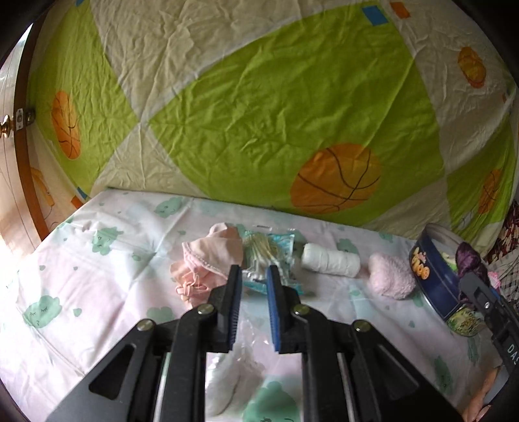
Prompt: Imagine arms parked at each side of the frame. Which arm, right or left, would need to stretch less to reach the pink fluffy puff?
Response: Right

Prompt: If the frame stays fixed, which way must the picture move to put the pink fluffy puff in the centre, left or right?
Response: Left

